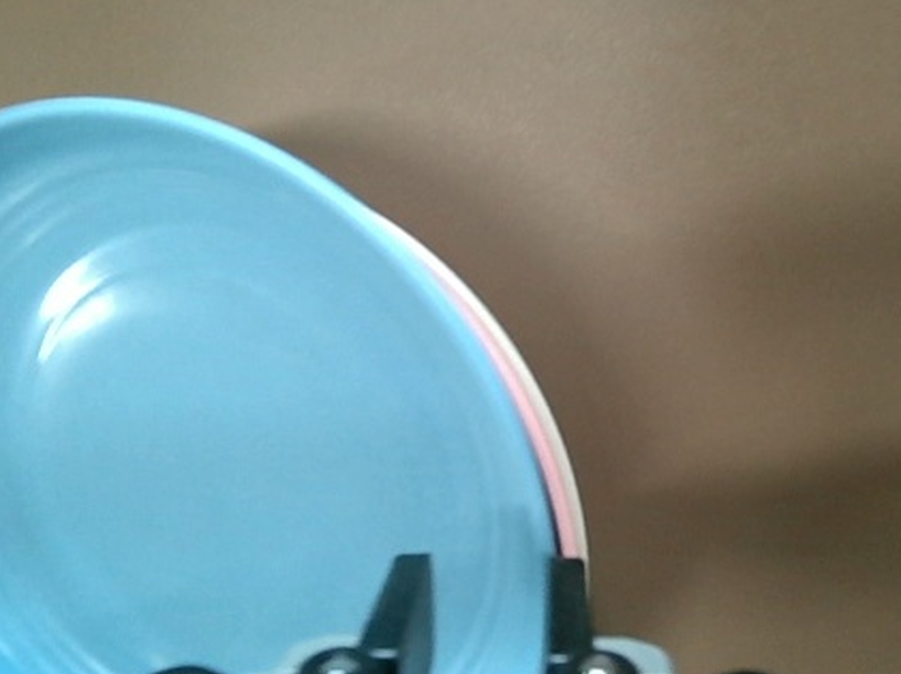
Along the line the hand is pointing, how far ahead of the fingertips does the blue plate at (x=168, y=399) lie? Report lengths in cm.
6.0

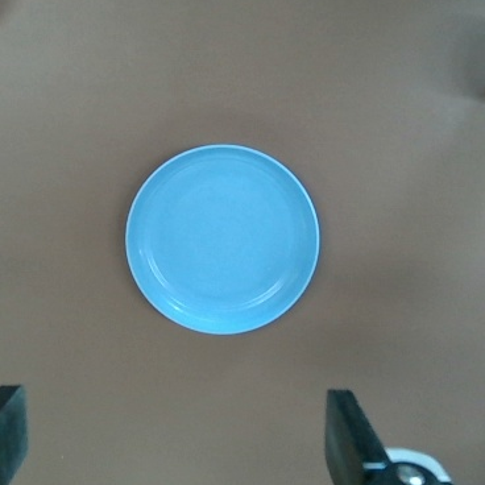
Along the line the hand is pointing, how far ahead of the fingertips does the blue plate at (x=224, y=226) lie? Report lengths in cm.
37.9

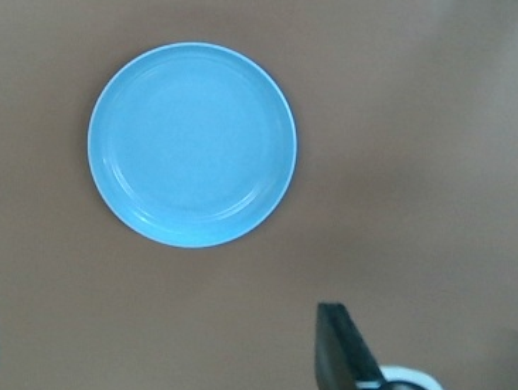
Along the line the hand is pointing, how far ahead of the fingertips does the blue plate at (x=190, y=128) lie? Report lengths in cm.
37.7

